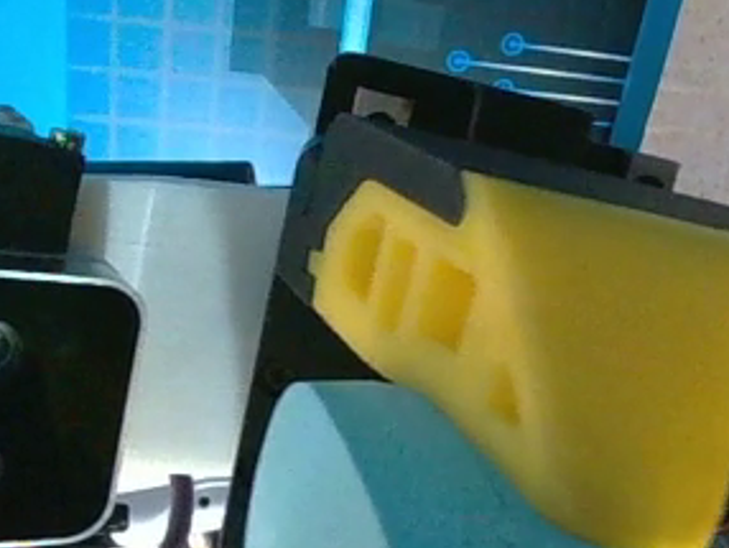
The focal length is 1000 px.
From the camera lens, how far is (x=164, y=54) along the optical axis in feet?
2.38

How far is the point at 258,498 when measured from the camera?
105 mm

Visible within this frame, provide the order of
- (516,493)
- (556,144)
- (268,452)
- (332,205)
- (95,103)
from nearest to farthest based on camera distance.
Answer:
(516,493) < (268,452) < (332,205) < (556,144) < (95,103)

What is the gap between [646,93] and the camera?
729 millimetres

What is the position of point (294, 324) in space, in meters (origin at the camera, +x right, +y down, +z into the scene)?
(-0.010, 0.008, 0.156)

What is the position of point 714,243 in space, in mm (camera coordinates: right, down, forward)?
(35, -3, 95)

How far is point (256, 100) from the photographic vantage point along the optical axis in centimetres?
75.0

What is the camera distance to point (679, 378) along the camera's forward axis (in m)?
0.09

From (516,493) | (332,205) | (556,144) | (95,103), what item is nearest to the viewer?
(516,493)

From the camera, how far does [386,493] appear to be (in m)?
0.08

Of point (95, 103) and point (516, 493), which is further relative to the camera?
point (95, 103)

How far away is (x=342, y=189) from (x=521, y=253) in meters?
0.04

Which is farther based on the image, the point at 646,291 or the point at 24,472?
the point at 24,472

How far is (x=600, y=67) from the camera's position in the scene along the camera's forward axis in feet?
2.50

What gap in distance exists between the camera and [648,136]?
697 millimetres

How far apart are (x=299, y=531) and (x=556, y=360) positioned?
28 mm

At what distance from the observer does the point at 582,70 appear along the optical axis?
761mm

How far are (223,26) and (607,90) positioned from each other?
11.66 inches

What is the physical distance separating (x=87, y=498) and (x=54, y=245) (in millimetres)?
37

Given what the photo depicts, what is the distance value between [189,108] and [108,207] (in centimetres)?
59.9

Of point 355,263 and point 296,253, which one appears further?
point 296,253

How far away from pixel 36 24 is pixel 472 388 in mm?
678

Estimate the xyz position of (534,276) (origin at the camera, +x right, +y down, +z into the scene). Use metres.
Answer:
(0.016, 0.000, 0.090)
